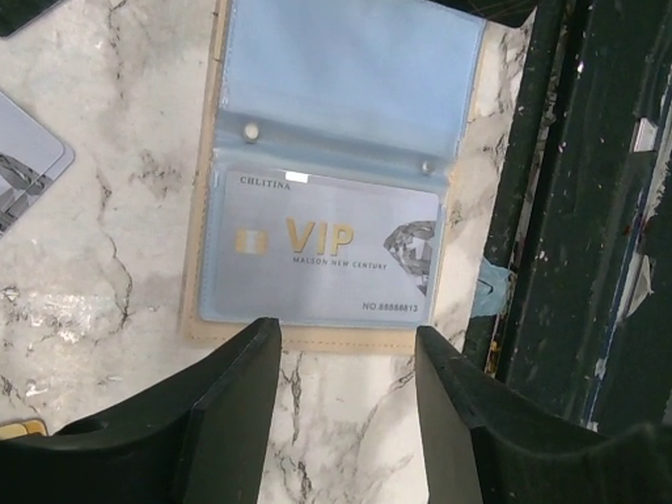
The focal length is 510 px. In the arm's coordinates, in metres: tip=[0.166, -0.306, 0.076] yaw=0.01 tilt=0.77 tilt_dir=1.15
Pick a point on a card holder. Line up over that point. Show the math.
Card holder: at (342, 81)
Going straight down, the gripper lands at: (299, 300)
Error right in the image ≈ 0.018 m
Error up in the image ≈ 0.080 m
Image right, in the arm's axes = (cos(yaw), sin(yaw)) = (cos(0.01), sin(0.01)) = (1.000, 0.010)
Image up, in the arm's axes = (-sin(yaw), cos(yaw)) = (-0.010, 1.000)
Move = error right · image right + error up · image up = 0.018 · (1.000, 0.010) + 0.080 · (-0.010, 1.000) = (0.017, 0.080) m
New position = tip + move = (0.166, -0.306) + (0.017, 0.080) = (0.183, -0.226) m
Length of the move = √(0.017² + 0.080²) = 0.082 m
Already lined up (within 0.02 m)? 0.082 ≥ 0.02, so no
